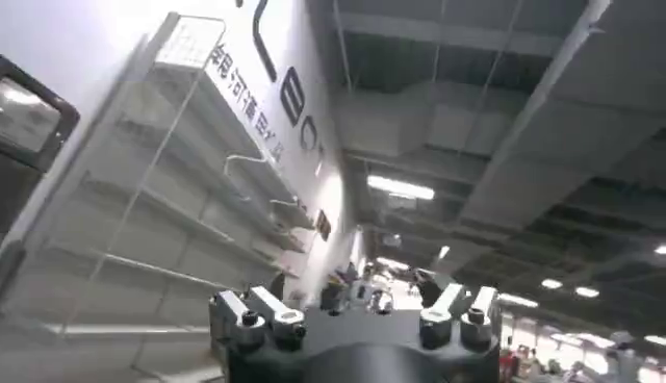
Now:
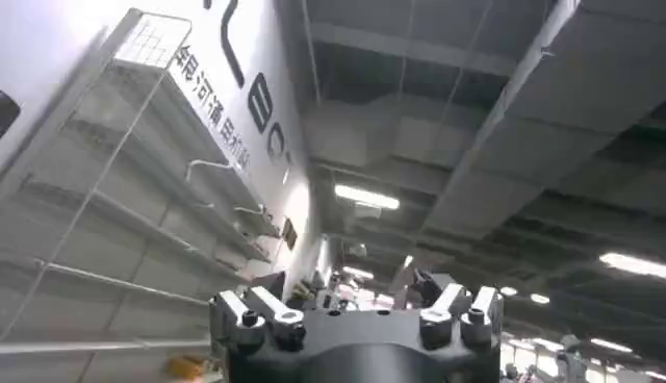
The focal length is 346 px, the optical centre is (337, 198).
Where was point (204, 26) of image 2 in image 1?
[237, 25]
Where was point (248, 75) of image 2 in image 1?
[280, 70]
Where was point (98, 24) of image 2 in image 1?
[138, 33]
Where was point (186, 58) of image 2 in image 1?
[221, 57]
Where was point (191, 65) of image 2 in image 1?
[226, 62]
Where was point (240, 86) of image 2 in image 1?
[273, 81]
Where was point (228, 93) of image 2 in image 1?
[261, 88]
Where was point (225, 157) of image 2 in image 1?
[259, 151]
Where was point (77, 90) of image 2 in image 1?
[124, 92]
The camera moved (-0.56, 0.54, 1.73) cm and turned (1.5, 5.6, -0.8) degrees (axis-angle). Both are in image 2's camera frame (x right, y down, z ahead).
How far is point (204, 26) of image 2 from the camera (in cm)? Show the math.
In image 1: (237, 25)
Lens distortion: small
Corrected for the turn = (237, 25) rotated by (-1.5, -5.6, 0.8) degrees = (203, 29)
Disparity in y = 29 - 26 = 3 px, too small to triangulate
Depth by eye: about 246.2 cm
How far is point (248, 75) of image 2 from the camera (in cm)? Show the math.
In image 1: (280, 70)
Lens distortion: small
Corrected for the turn = (280, 70) rotated by (-1.5, -5.6, 0.8) degrees = (247, 77)
Disparity in y = 77 - 75 = 2 px, too small to triangulate
Depth by eye: about 339.4 cm
